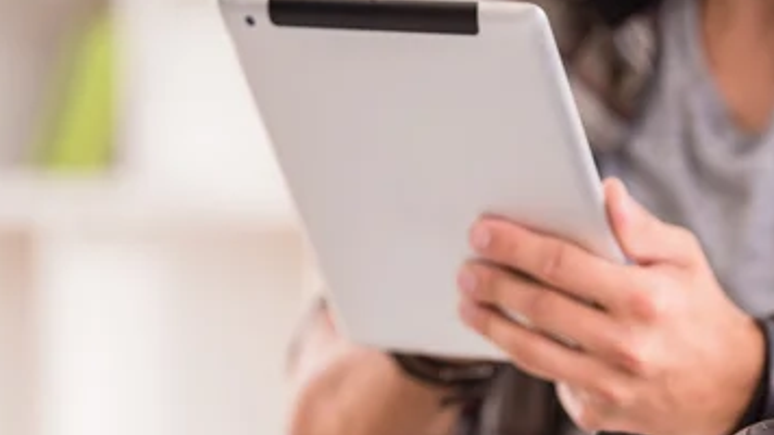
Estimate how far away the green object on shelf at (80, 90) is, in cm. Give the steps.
Opposite edges: (105, 9), (73, 171)
Real size ≈ 28.5 cm
Size in the image = √((105 - 73)² + (171 - 9)²) = 165 px
Focal length ≈ 1710 px
Depth = focal length · real size / size in the image = 1710 · 28.5 / 165 = 295.4 cm
